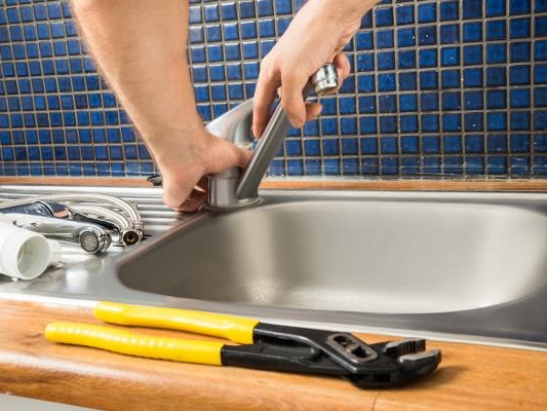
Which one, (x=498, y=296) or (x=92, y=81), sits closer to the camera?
(x=498, y=296)

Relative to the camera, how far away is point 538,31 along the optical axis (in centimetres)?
96

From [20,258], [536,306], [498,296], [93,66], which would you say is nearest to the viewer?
[536,306]

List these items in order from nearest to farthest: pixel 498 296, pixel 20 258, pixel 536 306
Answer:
pixel 536 306 < pixel 20 258 < pixel 498 296

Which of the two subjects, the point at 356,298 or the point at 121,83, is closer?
the point at 121,83

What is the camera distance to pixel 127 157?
1.27 meters

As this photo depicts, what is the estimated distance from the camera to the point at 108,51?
751 millimetres

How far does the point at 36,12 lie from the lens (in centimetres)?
129

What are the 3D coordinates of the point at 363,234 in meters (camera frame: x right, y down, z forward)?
(0.13, 0.04, 0.96)

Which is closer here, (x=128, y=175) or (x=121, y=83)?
(x=121, y=83)

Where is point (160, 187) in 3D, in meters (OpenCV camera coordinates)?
(-0.19, -0.03, 1.16)

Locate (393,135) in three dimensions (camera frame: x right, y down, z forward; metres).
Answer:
(0.19, -0.11, 1.07)

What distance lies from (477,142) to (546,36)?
17 cm

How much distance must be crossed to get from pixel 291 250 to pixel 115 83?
352 millimetres

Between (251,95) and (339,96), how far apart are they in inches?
6.1

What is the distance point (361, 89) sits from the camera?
107cm

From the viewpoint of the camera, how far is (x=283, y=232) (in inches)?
39.4

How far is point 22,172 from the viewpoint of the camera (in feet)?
4.55

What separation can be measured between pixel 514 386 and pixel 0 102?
3.99 feet

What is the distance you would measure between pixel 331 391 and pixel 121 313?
0.68 feet

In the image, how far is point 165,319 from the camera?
54 cm

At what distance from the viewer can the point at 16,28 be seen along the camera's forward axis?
131 cm

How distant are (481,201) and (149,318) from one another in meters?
0.53
